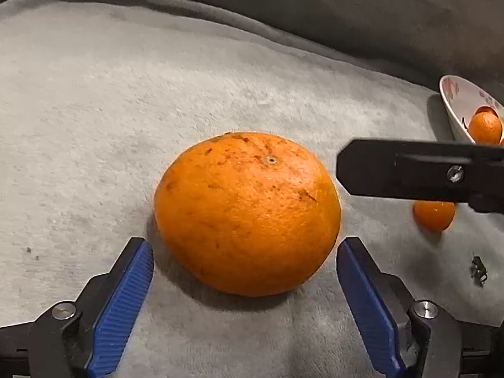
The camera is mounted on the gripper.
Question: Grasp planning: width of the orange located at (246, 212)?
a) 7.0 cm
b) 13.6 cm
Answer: a) 7.0 cm

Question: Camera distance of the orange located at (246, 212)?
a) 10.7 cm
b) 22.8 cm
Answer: a) 10.7 cm

